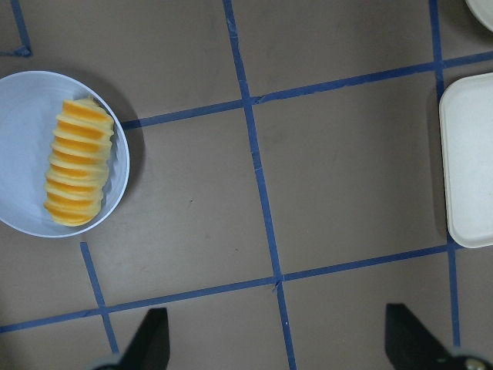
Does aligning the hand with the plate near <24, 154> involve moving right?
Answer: no
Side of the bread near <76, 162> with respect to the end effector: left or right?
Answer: left
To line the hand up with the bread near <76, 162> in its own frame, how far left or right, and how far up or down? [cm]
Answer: Left: 21.0 centimetres and up: 5.6 centimetres.
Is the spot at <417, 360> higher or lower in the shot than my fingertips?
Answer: Lower.
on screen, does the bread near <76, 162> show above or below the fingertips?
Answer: Above.
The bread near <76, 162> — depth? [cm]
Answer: 41.1 centimetres.
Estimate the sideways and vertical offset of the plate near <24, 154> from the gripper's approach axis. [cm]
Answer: Left: 29.5 centimetres and up: 6.4 centimetres.
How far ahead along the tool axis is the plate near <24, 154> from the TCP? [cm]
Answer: 29.9 centimetres.
